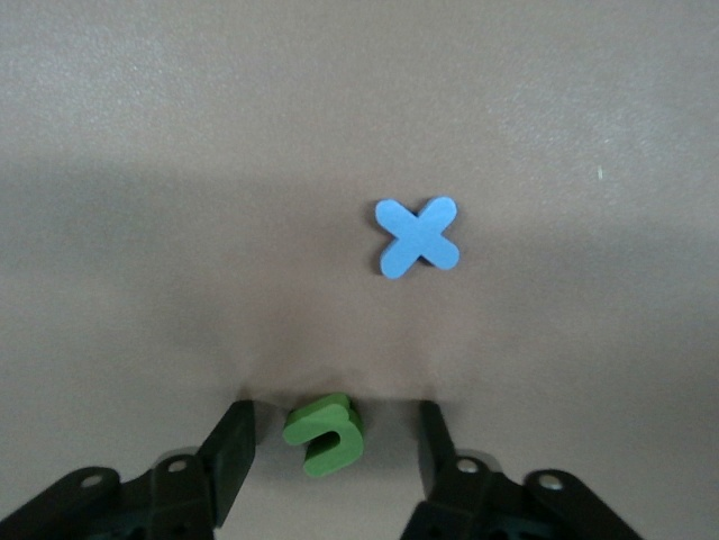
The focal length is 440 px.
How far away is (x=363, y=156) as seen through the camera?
0.13 meters

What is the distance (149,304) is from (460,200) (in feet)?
0.35

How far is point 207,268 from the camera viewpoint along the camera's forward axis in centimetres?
13.9

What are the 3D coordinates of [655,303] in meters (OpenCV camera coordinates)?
(0.097, 0.009, 0.144)

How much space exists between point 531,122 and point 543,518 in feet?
0.35

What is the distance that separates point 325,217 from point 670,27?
0.12 m

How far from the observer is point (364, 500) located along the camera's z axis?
16.0 centimetres

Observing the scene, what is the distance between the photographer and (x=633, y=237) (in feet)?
0.46

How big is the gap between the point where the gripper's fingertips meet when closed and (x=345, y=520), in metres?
0.03

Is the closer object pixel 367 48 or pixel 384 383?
pixel 367 48

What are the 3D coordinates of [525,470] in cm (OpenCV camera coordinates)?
(5.9, 7.1, 15.7)

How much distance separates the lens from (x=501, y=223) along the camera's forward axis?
137mm

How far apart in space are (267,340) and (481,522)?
83 millimetres

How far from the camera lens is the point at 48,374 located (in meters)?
0.15

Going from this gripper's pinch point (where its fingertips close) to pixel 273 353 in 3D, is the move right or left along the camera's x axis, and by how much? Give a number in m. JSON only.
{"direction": "left", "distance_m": 0.020}

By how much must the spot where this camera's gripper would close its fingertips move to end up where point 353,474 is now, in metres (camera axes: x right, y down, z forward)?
(0.007, 0.010, -0.007)

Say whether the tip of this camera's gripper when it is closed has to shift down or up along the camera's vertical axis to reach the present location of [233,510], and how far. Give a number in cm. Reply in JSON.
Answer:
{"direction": "down", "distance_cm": 2.5}

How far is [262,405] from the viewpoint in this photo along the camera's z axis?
15.1 cm

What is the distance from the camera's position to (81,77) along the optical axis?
0.13 metres

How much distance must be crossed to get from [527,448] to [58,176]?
0.18 metres

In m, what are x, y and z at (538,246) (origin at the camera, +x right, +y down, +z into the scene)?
(0.056, -0.009, 0.139)

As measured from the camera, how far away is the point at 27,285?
0.14m

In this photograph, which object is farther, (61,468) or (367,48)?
(61,468)

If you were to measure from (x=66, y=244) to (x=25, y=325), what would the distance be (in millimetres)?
32
